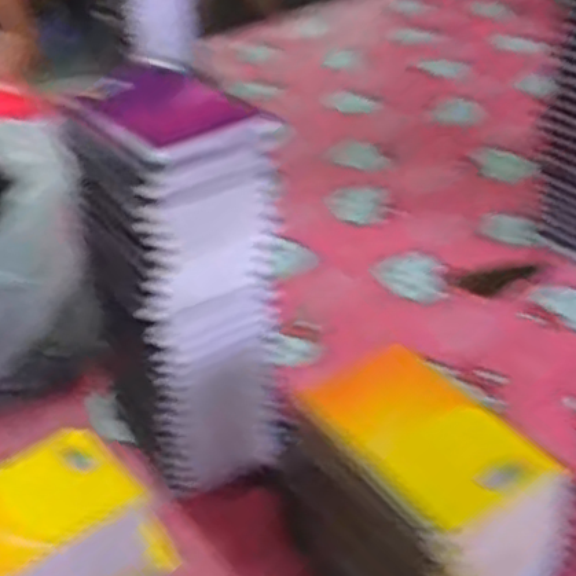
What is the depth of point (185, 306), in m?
0.578
